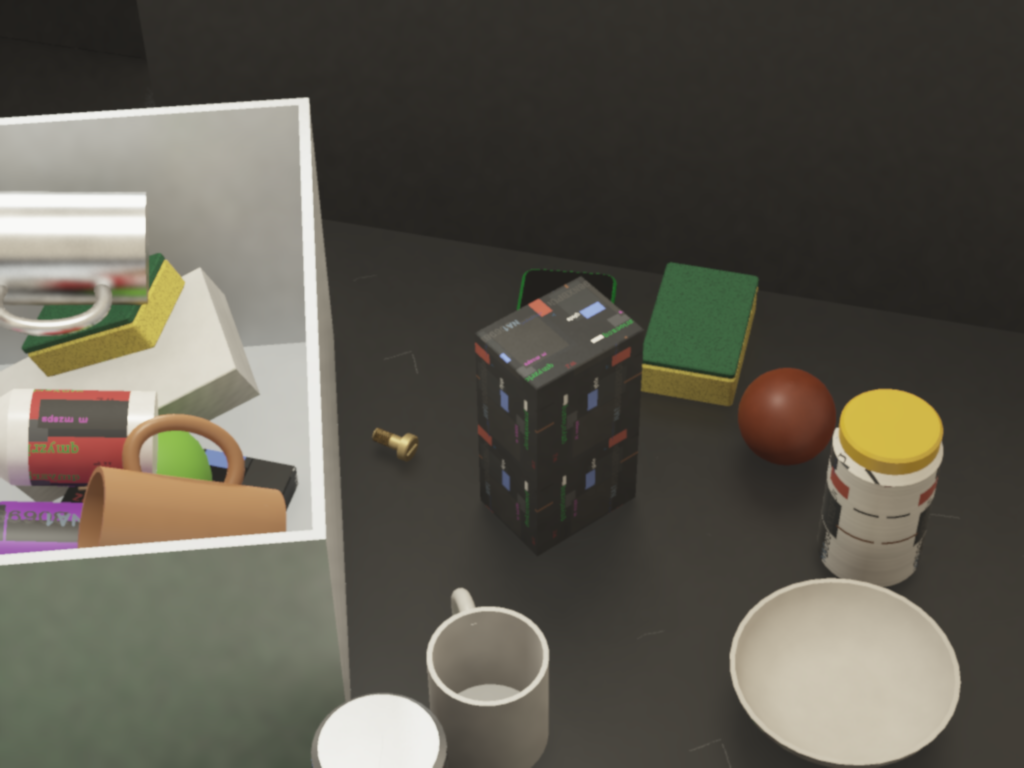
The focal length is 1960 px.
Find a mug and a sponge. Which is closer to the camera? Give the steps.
Mug: pixel (489, 672), depth ~ 121.5 cm
Sponge: pixel (698, 333), depth ~ 139.9 cm
Comparison: 121.5 < 139.9
Closer: mug
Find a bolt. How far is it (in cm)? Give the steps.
Location: (398, 443)
Edge pixels: (374, 433), (415, 450)
Span in pixels = sqrt((415 - 374)**2 + (450 - 433)**2) = 44 px
Actual span ~ 3.2 cm
Distance = focal length * actual span / span in pixels = 1960 * 3.2 / 44 = 142.5 cm
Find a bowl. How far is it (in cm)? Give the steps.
Location: (844, 673)
Edge pixels: (731, 672), (958, 672)
Span in pixels = 958 - 731 = 227 px
Actual span ~ 13.7 cm
Distance = focal length * actual span / span in pixels = 1960 * 13.7 / 227 = 118.3 cm
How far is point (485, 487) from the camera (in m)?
1.318
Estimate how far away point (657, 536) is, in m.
1.312
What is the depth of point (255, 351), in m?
1.436
